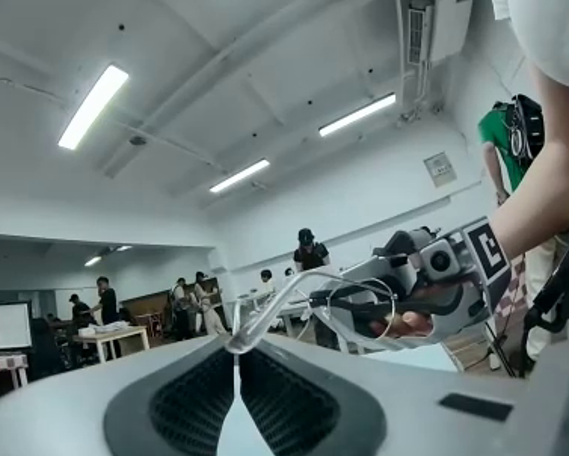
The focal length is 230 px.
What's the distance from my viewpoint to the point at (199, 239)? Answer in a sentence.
The camera sees the point at (199, 239) at a depth of 499.6 cm.

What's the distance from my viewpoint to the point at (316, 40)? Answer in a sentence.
The camera sees the point at (316, 40) at a depth of 247.9 cm.

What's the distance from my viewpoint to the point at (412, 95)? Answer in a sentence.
The camera sees the point at (412, 95) at a depth of 379.3 cm.

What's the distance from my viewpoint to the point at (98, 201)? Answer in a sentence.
The camera sees the point at (98, 201) at a depth of 289.2 cm.

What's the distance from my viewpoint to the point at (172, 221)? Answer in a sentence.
The camera sees the point at (172, 221) at a depth of 435.7 cm.

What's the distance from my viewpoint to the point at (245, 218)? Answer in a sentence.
The camera sees the point at (245, 218) at a depth of 535.9 cm.

